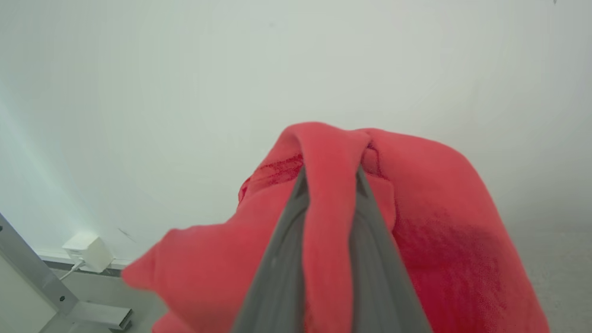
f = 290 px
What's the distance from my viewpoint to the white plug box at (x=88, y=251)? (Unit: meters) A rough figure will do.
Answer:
It's 0.71 meters away.
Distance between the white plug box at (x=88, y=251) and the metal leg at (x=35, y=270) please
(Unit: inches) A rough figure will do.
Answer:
It comes to 5 inches.
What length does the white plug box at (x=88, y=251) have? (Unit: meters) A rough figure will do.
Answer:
It measures roughly 0.12 meters.
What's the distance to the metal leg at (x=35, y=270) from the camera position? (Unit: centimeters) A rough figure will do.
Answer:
Around 57 centimeters.
